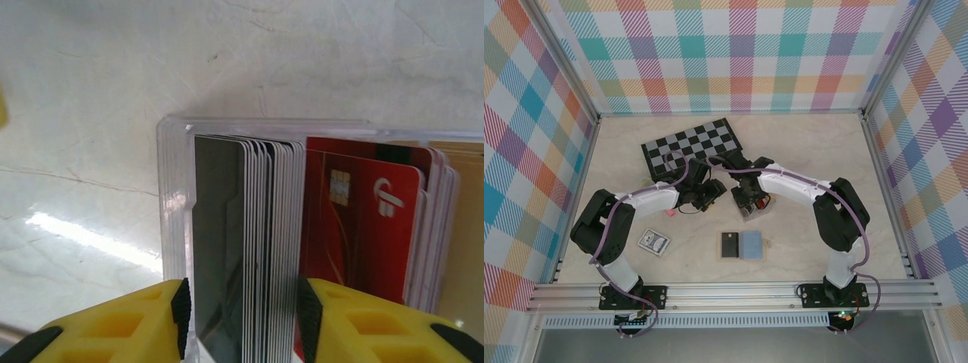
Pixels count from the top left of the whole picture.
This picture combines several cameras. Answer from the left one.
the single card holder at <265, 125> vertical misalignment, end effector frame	37 mm up
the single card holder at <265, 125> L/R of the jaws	Right
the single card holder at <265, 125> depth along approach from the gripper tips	64 mm
